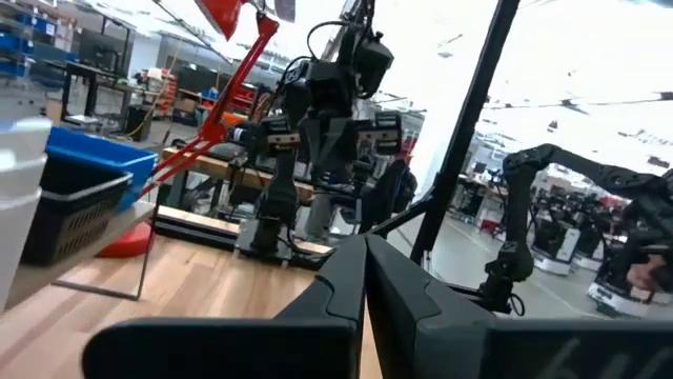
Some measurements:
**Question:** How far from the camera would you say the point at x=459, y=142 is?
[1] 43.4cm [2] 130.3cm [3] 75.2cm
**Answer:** [3] 75.2cm

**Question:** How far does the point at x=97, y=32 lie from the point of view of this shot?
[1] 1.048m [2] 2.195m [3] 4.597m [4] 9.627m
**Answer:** [3] 4.597m

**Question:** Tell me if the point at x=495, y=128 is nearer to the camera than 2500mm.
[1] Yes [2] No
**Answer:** [2] No

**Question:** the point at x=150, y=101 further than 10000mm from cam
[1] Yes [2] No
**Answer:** [2] No

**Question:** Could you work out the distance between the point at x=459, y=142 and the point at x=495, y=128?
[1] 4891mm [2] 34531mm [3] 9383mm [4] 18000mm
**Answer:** [1] 4891mm

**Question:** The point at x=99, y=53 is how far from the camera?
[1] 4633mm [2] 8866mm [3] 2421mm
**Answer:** [1] 4633mm

